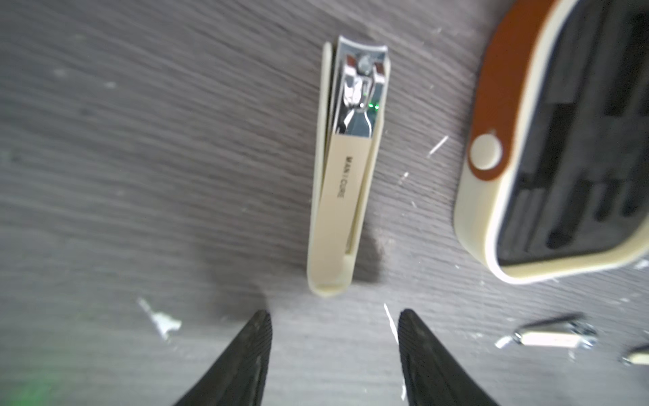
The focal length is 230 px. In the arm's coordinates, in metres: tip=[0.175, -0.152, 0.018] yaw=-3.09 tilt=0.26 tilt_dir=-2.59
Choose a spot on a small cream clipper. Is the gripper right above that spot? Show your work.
Small cream clipper: at (361, 123)
Spot straight below the gripper: (325, 309)
Error right in the image ≈ 0.009 m
Error up in the image ≈ 0.076 m
Image right, in the arm's axes = (cos(yaw), sin(yaw)) = (cos(-3.09), sin(-3.09)) = (-0.999, -0.052)
Image up, in the arm's axes = (-sin(yaw), cos(yaw)) = (0.052, -0.999)
Move = error right · image right + error up · image up = 0.009 · (-0.999, -0.052) + 0.076 · (0.052, -0.999) = (-0.005, -0.076) m
New position = tip + move = (0.175, -0.152) + (-0.005, -0.076) = (0.170, -0.228) m
Length of the move = √((-0.005)² + (-0.076)²) = 0.076 m
Lined up (within 0.02 m)? 0.076 ≥ 0.02, so no
